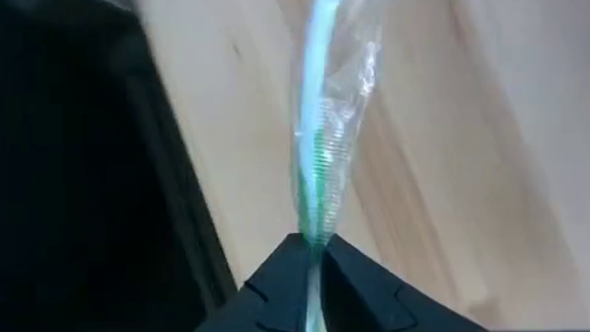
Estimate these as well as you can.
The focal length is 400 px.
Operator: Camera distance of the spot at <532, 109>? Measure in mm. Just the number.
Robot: 156
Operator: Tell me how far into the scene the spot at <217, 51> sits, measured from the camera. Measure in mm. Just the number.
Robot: 192
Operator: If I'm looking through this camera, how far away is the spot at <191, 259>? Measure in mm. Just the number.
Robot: 198
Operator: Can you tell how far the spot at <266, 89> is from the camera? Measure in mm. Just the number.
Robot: 185
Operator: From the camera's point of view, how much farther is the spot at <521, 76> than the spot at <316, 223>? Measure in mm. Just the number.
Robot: 57
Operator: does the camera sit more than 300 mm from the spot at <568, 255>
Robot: No.
